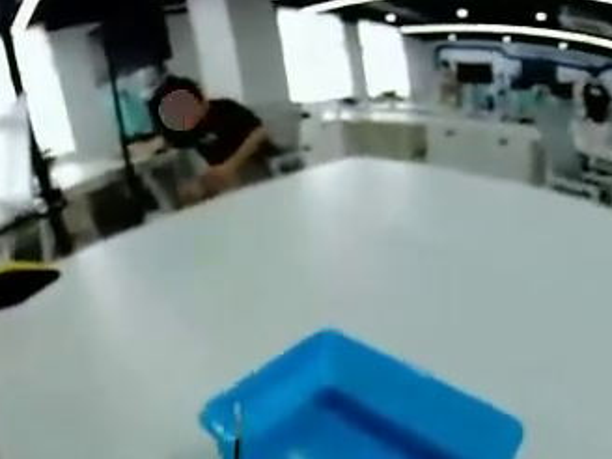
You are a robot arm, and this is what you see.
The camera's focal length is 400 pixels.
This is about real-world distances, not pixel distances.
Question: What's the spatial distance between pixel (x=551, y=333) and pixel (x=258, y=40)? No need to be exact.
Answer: About 372 centimeters apart.

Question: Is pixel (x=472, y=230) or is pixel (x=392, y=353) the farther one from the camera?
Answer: Pixel (x=472, y=230) sits farther back.

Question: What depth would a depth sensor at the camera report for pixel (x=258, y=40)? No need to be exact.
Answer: Roughly 347 centimeters.

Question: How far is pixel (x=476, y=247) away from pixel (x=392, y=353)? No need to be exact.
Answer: ~30 centimeters

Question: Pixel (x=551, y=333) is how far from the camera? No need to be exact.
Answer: 35 centimeters or so.

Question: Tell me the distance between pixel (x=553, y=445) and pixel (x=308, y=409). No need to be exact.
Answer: It's about 20 centimeters.

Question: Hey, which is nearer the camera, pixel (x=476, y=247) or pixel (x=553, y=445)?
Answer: pixel (x=553, y=445)

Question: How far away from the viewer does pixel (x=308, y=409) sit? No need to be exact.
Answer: 28 centimeters from the camera.

